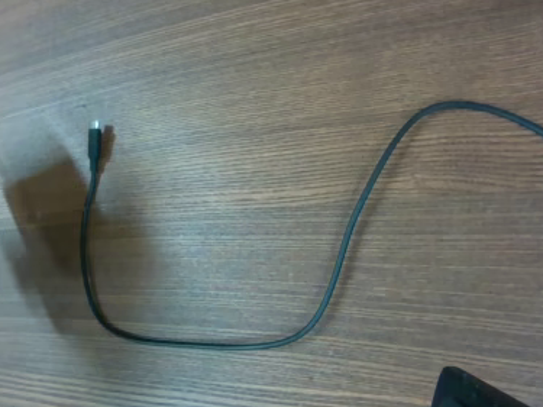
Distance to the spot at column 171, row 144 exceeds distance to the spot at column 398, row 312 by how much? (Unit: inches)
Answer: 2.5
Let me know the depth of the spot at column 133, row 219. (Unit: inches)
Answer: 13.9
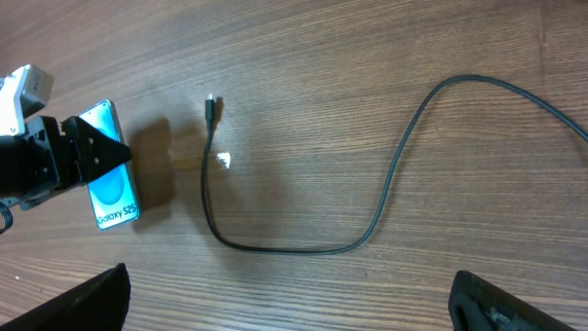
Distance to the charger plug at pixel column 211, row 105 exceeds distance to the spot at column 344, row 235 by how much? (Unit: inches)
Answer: 3.0
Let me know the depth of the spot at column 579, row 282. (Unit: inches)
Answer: 9.3
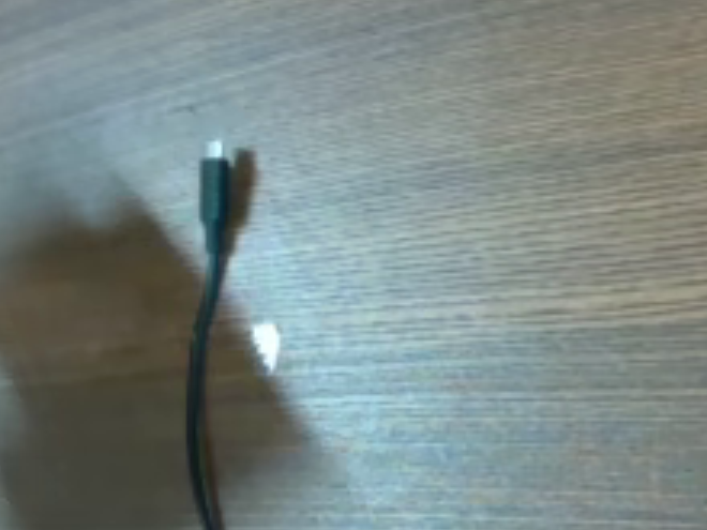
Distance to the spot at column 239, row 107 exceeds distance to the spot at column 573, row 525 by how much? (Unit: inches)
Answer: 3.9
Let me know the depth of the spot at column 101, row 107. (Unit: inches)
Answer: 17.4
